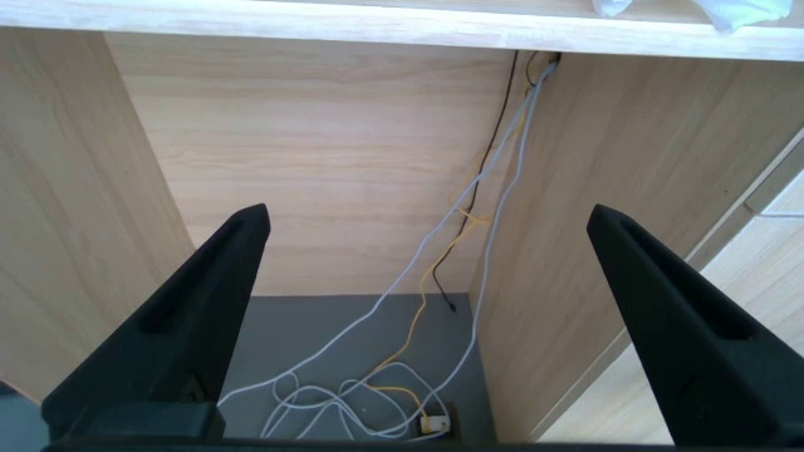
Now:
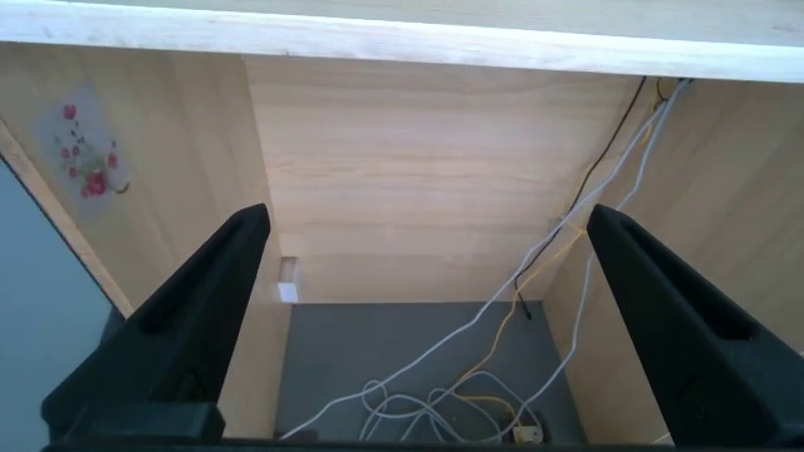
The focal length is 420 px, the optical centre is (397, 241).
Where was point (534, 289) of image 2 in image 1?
[459, 280]
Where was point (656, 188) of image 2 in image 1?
[534, 175]
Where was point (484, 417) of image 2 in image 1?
[393, 407]
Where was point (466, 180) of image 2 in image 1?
[361, 169]
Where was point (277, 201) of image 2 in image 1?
[175, 192]
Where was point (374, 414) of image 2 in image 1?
[282, 405]
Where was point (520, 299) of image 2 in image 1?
[441, 291]
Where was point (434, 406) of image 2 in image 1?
[343, 396]
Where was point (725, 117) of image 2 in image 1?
[575, 101]
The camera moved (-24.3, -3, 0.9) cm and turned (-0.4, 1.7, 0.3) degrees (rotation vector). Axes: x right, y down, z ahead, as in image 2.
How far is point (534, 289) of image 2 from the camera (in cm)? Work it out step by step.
In image 1: (459, 280)
Lens distortion: small
Corrected for the turn = (459, 280) rotated by (0.4, -1.7, -0.3) degrees = (446, 277)
Parallax in x = 446 - 534 = -88 px
Pixels from centre = 446 - 397 = 49 px
Depth = (focal length * move right - pixels from centre * move ahead) / parallax = (420 * (-24.3) - 49 * 0.9) / (-88) = (-10206 - 44.1) / (-88) = -10250.1 / (-88) = 116.5 cm
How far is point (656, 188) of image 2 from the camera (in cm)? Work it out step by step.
In image 1: (534, 175)
Lens distortion: small
Corrected for the turn = (534, 175) rotated by (0.4, -1.7, -0.3) degrees = (520, 172)
Parallax in x = 520 - 656 = -136 px
Pixels from centre = 520 - 397 = 123 px
Depth = (focal length * move right - pixels from centre * move ahead) / parallax = (420 * (-24.3) - 123 * 0.9) / (-136) = (-10206 - 110.7) / (-136) = -10316.7 / (-136) = 75.9 cm
